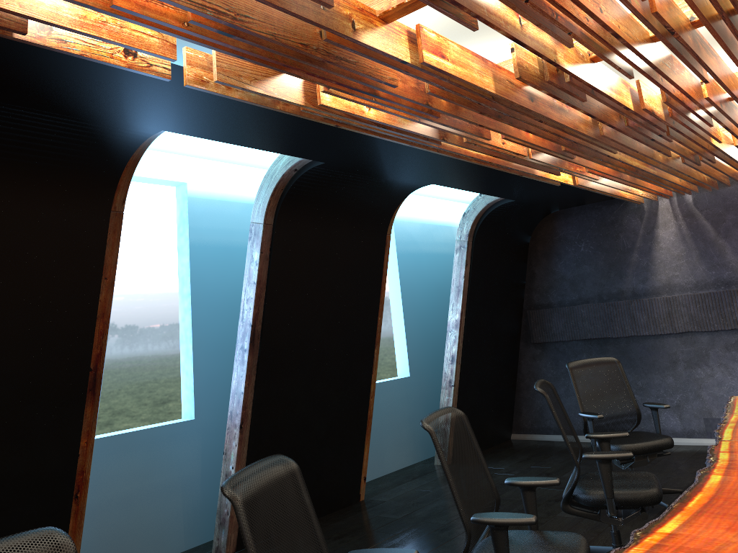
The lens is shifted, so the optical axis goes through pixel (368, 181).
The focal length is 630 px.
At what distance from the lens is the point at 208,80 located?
3.17m

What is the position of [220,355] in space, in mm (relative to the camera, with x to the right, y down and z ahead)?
(-1438, 1686, 6135)

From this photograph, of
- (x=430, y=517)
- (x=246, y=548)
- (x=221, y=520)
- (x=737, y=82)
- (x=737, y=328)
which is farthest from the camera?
(x=737, y=328)

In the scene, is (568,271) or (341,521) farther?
(568,271)

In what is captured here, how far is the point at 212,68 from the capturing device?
3.20 metres

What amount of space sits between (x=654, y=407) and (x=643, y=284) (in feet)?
9.18

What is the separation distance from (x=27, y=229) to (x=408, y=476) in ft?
17.4

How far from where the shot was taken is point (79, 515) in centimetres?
424

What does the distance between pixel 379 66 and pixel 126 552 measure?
4.46 meters

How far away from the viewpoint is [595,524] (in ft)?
16.6

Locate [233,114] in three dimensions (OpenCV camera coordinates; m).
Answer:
(-0.82, -0.41, 3.84)

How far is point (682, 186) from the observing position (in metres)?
7.14

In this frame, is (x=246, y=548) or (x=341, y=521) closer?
(x=246, y=548)

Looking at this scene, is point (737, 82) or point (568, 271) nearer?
point (737, 82)

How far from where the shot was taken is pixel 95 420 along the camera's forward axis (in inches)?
169

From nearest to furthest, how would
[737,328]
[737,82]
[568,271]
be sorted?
[737,82] → [737,328] → [568,271]

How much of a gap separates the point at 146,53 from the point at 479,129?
2419 mm

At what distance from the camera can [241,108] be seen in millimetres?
3757

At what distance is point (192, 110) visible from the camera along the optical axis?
12.2 ft

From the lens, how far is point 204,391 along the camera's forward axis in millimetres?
5910

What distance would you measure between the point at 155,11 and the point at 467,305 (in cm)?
624

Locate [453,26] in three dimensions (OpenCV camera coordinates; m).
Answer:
(0.56, -1.02, 4.15)

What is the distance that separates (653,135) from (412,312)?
4.57m
